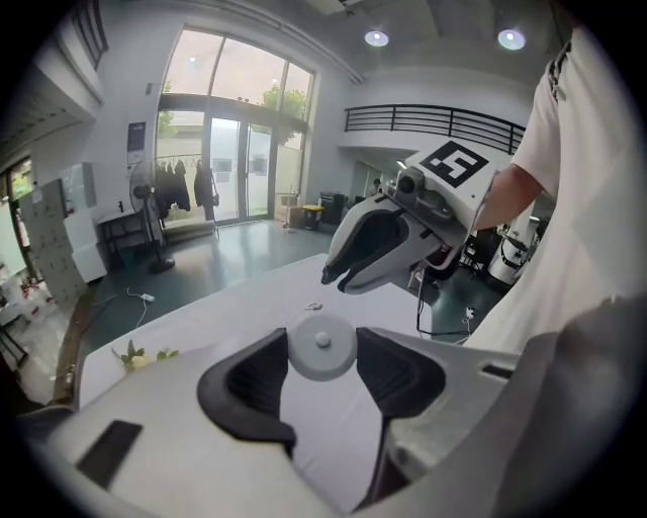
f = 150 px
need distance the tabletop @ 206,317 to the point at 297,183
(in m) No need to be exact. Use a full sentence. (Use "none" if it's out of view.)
The distance of the tabletop @ 206,317 from the point at 297,183 is about 4.6 metres.
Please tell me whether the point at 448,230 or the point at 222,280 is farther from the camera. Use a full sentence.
Between the point at 448,230 and the point at 222,280, the object deeper in the scene is the point at 222,280.
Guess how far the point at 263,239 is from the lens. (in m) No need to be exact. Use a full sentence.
From the lens, the point at 263,239 is about 2.9 metres away.
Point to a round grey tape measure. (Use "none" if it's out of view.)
320,347
